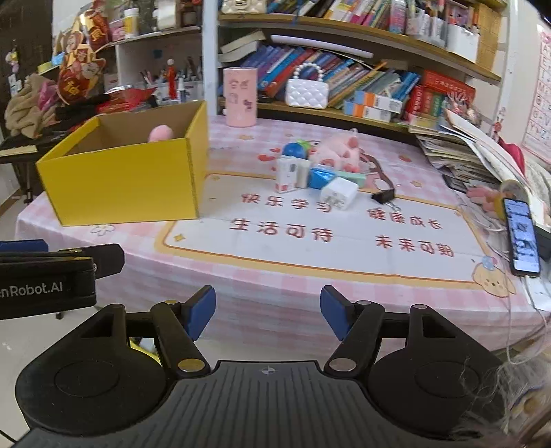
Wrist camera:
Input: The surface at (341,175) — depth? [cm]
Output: 42.1 cm
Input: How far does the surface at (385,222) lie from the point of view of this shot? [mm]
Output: 364 mm
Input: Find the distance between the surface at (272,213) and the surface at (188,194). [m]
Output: 0.121 m
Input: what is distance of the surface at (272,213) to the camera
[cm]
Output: 36.7 cm
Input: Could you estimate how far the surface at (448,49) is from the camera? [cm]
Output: 45.9 cm
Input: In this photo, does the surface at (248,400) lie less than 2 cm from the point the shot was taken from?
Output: No
